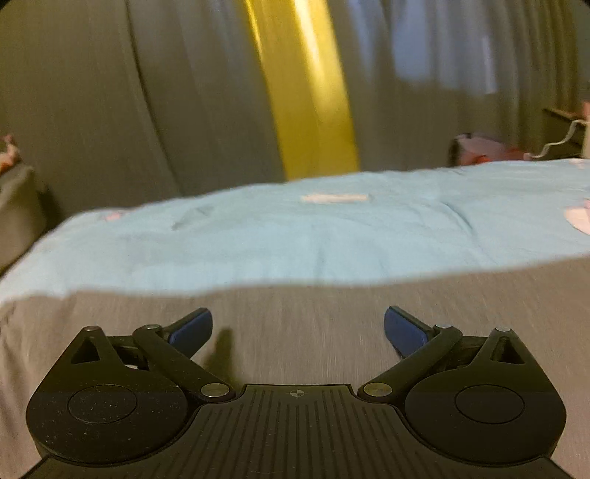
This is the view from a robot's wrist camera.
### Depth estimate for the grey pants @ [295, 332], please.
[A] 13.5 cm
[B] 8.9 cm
[A] 13.5 cm

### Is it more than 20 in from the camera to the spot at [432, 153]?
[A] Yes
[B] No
[A] Yes

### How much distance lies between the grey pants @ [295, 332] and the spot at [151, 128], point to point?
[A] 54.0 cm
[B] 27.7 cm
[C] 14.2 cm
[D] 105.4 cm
[D] 105.4 cm

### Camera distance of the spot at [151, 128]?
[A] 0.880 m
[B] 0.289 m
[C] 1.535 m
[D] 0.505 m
[A] 0.880 m

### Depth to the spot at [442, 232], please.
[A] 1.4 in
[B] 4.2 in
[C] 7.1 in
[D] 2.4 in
[C] 7.1 in

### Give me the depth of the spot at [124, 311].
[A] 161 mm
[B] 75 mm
[A] 161 mm

